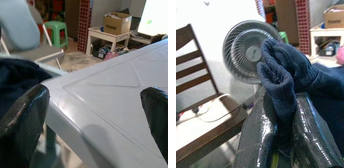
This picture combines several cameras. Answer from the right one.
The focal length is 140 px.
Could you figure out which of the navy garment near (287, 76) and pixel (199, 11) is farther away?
pixel (199, 11)
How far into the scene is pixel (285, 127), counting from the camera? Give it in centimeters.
6.7 centimeters
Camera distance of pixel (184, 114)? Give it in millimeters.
833 millimeters
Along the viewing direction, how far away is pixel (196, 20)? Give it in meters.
0.948 meters
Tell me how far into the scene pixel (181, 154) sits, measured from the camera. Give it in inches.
24.0 inches
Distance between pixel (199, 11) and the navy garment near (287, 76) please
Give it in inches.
42.9 inches
